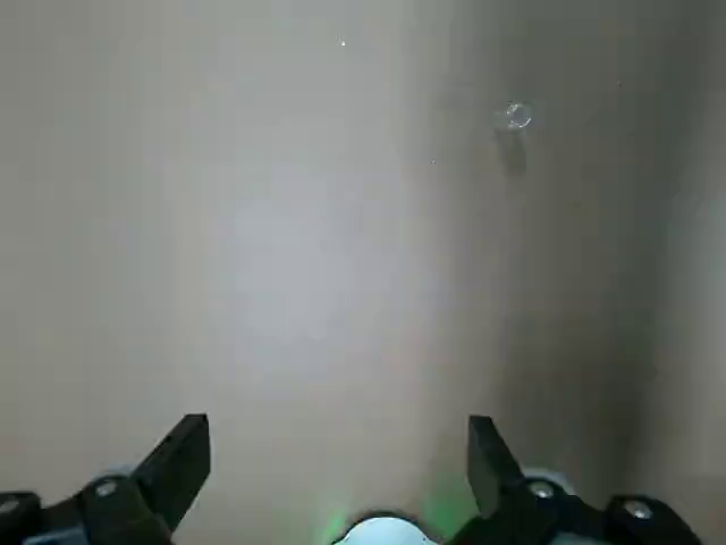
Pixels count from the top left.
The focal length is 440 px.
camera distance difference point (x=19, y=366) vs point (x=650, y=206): 10 cm
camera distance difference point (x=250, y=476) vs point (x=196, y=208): 12 cm
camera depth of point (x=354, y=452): 68 cm
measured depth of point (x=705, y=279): 59 cm
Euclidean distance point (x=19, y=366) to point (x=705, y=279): 99 cm
